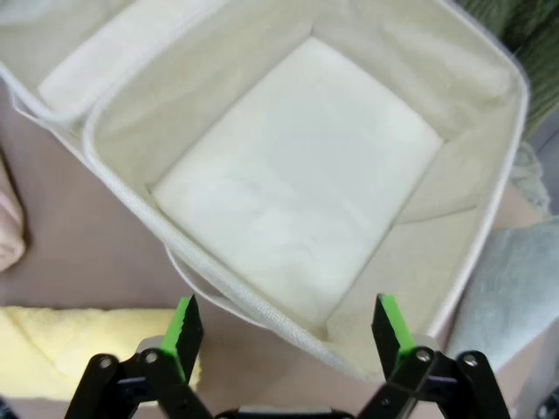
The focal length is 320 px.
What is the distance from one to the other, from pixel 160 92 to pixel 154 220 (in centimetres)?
9.4

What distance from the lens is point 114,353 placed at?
0.18 meters

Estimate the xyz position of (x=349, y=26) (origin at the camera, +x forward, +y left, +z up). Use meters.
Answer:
(0.287, -0.074, 0.201)

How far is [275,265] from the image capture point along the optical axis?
0.28 m

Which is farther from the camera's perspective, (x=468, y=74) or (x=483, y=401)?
(x=468, y=74)

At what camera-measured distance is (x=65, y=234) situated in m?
0.26

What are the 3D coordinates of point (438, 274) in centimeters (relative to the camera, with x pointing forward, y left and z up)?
(17.6, -9.7, -3.5)

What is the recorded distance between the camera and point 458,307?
0.977ft

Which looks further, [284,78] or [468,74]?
[284,78]

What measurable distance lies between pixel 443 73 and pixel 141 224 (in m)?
0.33

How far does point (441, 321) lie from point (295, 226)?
0.546 feet

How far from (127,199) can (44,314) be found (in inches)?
6.53

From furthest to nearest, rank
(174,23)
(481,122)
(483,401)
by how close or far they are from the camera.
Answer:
(174,23), (481,122), (483,401)

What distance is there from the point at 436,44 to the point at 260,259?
0.859 feet

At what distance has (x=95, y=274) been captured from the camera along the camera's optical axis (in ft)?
0.86

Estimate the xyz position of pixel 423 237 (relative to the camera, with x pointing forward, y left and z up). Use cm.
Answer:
(22.9, -11.1, -1.6)

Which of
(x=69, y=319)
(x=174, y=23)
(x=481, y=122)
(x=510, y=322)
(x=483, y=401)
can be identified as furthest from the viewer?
(x=174, y=23)

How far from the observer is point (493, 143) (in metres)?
0.21

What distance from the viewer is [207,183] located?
286 millimetres

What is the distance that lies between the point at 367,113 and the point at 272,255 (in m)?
0.18

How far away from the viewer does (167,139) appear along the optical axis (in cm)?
24.0

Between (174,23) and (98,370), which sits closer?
(98,370)

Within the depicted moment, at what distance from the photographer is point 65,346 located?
17.9 cm
